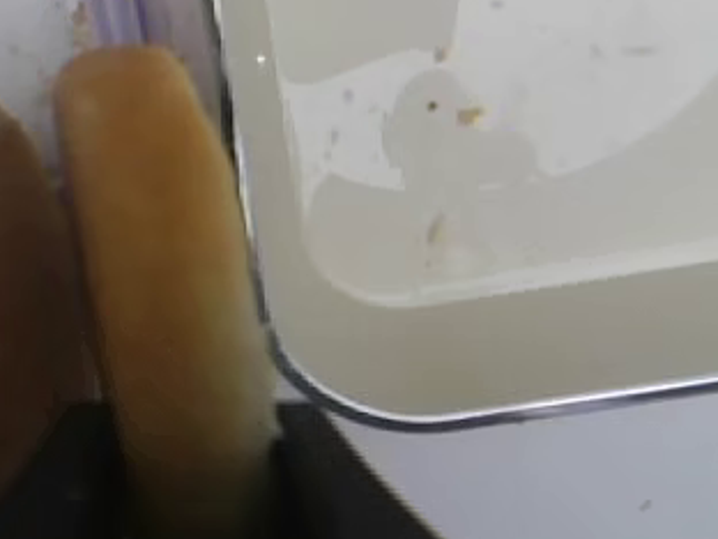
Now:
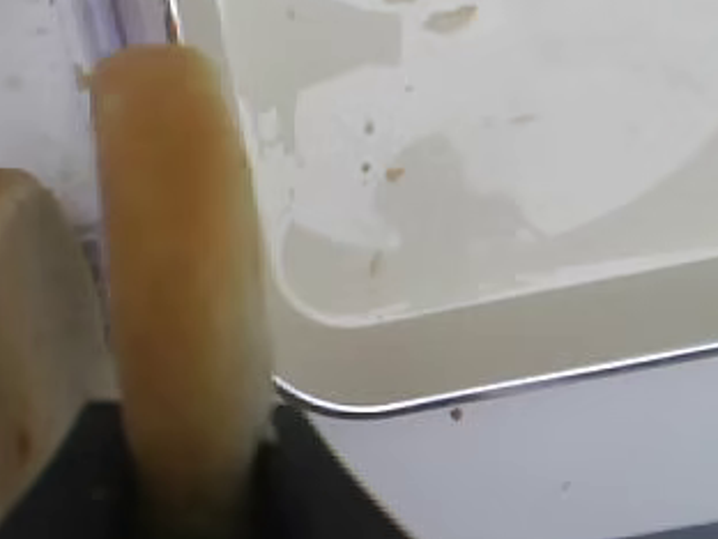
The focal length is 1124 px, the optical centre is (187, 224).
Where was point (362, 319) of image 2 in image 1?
[411, 297]
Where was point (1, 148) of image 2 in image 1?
out of view
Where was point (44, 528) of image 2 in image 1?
on the gripper
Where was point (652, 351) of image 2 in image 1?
out of view
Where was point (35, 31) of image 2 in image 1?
out of view
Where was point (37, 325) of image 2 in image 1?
out of view
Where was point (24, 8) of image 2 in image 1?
out of view
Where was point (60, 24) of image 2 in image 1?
out of view
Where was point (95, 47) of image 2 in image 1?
out of view
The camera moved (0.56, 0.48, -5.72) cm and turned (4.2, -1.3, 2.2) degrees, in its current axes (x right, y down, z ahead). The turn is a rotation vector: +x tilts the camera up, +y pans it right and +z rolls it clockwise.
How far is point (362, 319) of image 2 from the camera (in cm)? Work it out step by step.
Match in image 1: (411, 297)
Lens distortion: small
Corrected for the turn = (411, 297) rotated by (-4.2, 1.3, -2.2) degrees = (444, 372)
Parallax in x = 444 - 362 = 82 px
Pixels from centre = 444 - 187 = 257 px
Depth = (focal length × move right - pixels from centre × move ahead) / parallax = (1124 × 0.56 - 257 × (-5.72)) / 82 = (629.44 - (-1470.04)) / 82 = 2099.48 / 82 = 25.6 cm
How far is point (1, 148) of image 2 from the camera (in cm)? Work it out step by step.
Match in image 1: out of view, so can't triangulate
Depth ≈ 24.6 cm
